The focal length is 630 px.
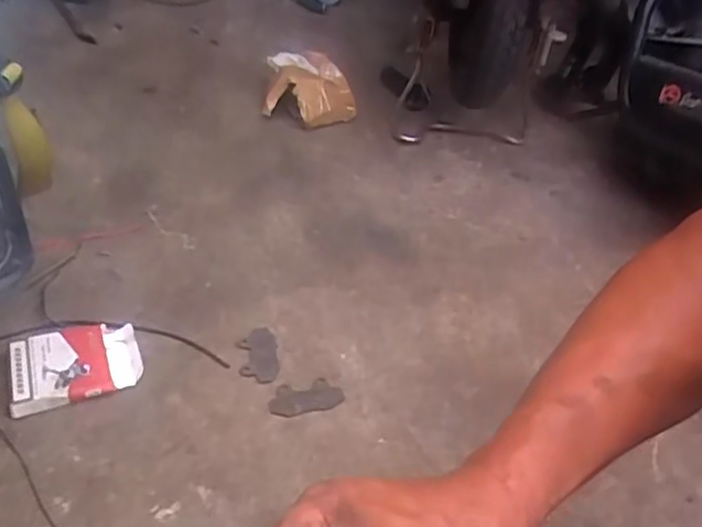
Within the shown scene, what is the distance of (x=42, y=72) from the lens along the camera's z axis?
1100 mm

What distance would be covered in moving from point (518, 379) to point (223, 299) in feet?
1.180

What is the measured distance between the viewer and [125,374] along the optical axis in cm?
65.9

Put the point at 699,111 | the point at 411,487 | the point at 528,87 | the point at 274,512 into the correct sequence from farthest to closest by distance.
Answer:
the point at 528,87, the point at 699,111, the point at 274,512, the point at 411,487

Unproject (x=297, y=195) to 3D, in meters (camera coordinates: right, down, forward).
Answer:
(-0.080, -0.101, 0.946)

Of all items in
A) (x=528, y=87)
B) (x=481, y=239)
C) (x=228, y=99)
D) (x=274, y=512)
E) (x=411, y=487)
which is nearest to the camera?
(x=411, y=487)

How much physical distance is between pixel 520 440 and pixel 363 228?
2.088 ft

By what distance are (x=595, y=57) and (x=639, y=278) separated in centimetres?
87.3

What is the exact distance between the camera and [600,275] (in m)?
0.820

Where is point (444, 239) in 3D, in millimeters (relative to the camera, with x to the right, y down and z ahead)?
(130, -33, 876)

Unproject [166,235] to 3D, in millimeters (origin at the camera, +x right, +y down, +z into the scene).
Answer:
(-249, -38, 861)

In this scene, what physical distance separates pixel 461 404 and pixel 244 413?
0.225m

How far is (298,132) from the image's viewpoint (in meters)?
1.063

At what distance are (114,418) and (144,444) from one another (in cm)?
4.4

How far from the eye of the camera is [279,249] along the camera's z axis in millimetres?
851

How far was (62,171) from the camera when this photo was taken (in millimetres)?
927

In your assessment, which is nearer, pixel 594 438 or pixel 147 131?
pixel 594 438

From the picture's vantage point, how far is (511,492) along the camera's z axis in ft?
0.865

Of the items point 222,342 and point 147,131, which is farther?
point 147,131

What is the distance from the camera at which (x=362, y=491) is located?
25.0 centimetres

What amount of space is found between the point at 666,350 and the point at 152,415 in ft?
1.623

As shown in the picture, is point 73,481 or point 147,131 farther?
point 147,131

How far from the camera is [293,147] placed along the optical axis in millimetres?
1048
